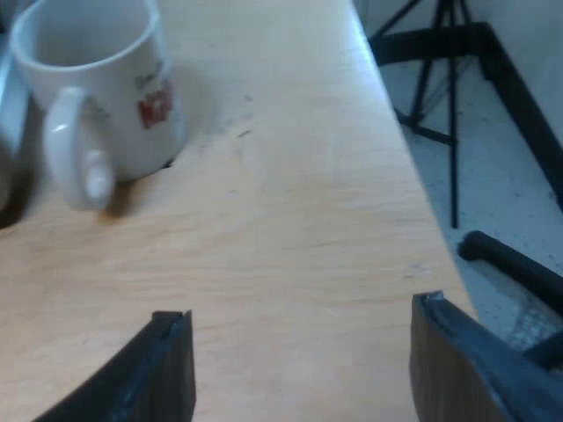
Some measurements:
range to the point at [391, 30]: 1.38 meters.
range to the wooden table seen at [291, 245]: 0.33 meters.
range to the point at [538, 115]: 1.28 meters.
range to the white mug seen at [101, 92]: 0.30 meters.
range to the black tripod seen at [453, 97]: 1.19 meters.
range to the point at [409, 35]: 1.40 meters.
